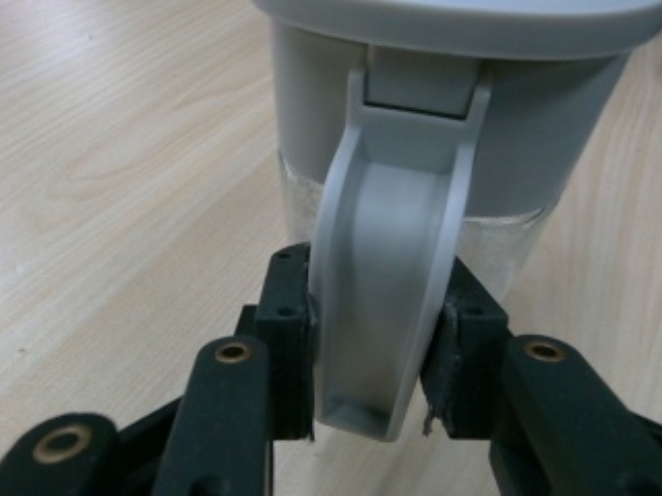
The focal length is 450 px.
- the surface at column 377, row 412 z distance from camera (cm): 8.6
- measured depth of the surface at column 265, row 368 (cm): 6.5
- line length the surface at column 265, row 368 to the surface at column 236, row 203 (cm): 14.2
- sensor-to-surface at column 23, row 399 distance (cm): 14.0
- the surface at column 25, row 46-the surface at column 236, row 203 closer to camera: surface at column 236, row 203
